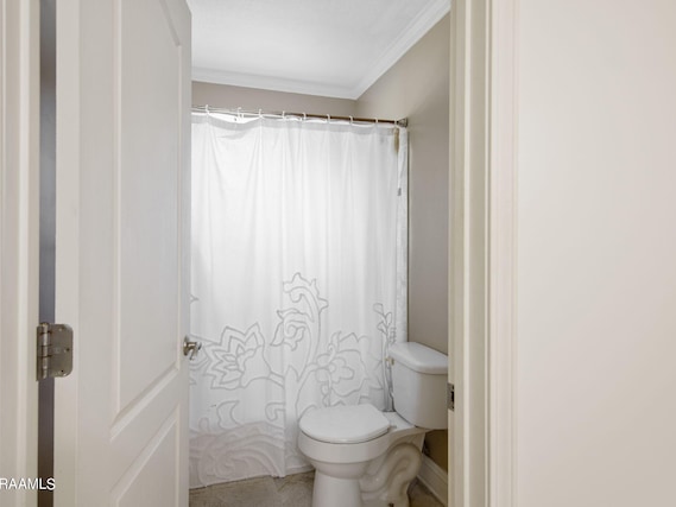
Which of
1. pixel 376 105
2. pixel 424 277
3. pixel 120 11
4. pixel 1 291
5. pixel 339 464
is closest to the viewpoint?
pixel 1 291

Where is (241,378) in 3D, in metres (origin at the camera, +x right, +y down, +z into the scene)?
(-0.55, 0.72, 2.13)

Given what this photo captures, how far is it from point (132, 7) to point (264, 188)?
1.38 m

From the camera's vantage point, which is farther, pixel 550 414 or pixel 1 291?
pixel 550 414

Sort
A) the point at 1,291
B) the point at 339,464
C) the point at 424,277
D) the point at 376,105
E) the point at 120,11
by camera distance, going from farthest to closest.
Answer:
the point at 376,105, the point at 424,277, the point at 339,464, the point at 120,11, the point at 1,291

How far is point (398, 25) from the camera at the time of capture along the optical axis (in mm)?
2217

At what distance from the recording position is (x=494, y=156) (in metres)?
0.77

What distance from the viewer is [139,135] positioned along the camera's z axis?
854 mm

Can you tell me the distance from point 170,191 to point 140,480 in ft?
2.46

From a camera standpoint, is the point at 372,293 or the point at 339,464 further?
the point at 372,293

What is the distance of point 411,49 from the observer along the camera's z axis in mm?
2297

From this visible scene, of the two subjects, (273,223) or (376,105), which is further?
(376,105)

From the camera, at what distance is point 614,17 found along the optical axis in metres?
0.92

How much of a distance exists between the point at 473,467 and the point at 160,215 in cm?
97

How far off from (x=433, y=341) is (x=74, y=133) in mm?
1882

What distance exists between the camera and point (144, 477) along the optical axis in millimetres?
883

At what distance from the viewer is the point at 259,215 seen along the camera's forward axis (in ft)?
7.13

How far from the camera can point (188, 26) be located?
1.26 meters

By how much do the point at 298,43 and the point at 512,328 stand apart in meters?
2.33

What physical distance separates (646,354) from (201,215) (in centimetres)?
197

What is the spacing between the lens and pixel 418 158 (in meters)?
2.25

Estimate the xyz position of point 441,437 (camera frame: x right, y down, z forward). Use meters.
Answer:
(0.54, 0.96, 1.96)

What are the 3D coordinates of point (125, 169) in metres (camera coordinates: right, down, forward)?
(-0.45, -0.18, 0.78)
